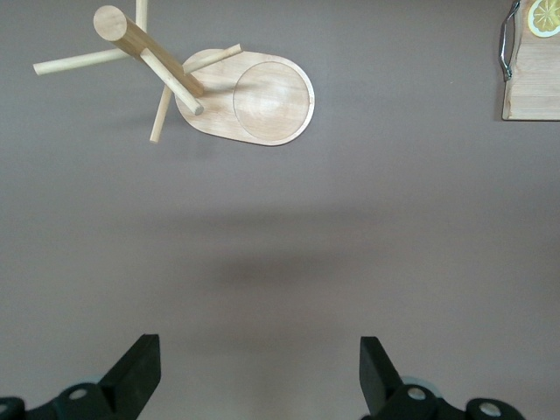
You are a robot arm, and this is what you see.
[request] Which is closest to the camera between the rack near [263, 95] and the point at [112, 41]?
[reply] The point at [112, 41].
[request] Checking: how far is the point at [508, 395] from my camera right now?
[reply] ~65cm.
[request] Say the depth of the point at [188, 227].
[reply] ~57cm.
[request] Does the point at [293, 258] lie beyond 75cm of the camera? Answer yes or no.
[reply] No.
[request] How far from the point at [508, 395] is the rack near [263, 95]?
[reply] ~72cm.
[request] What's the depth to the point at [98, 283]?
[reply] ~58cm.
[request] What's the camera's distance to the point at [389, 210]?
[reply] ~57cm.
